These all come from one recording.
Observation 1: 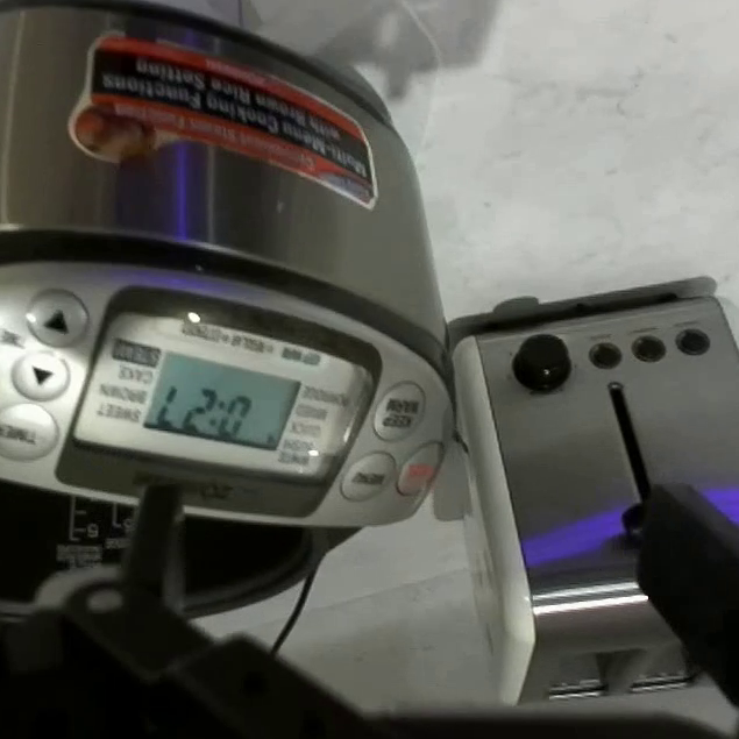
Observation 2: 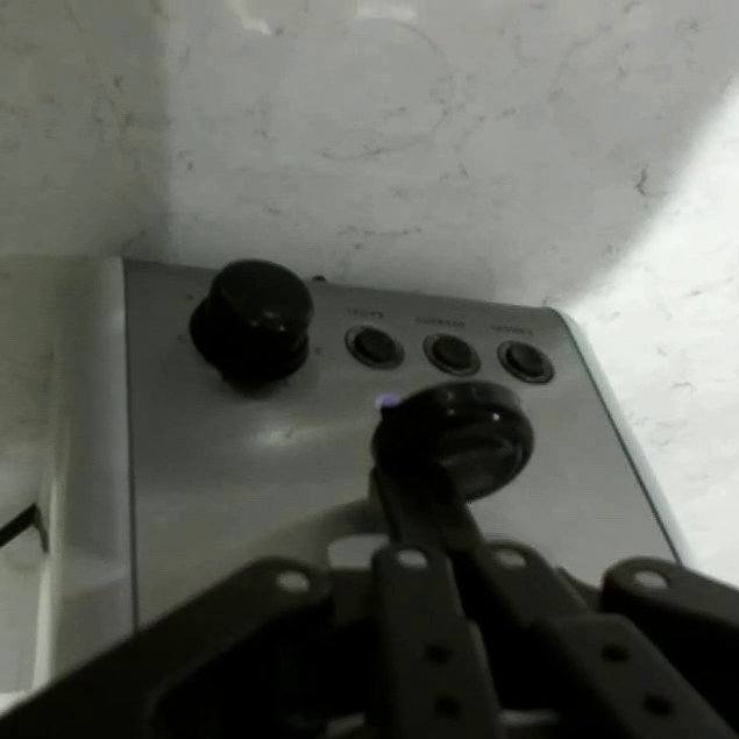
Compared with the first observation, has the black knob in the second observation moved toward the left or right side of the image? Left.
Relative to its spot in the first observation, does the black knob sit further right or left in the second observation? Left.
